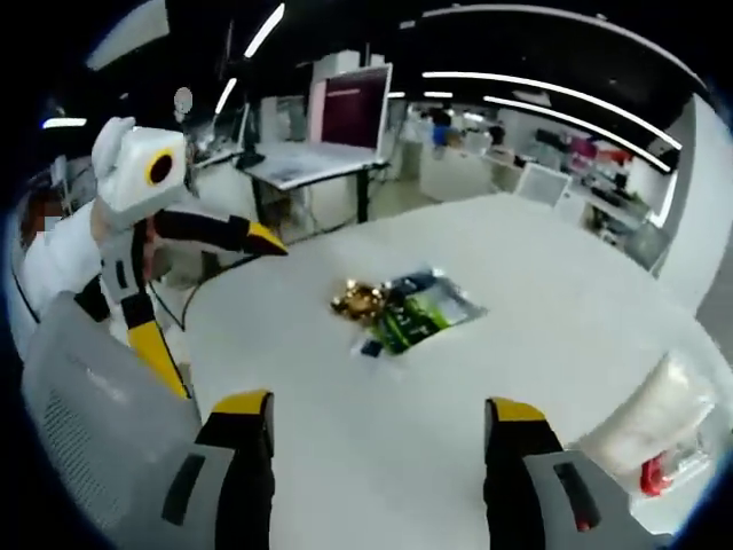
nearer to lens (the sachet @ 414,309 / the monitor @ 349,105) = the sachet
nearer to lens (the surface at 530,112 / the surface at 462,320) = the surface at 462,320
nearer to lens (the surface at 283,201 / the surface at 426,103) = the surface at 283,201
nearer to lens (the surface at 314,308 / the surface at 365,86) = the surface at 314,308
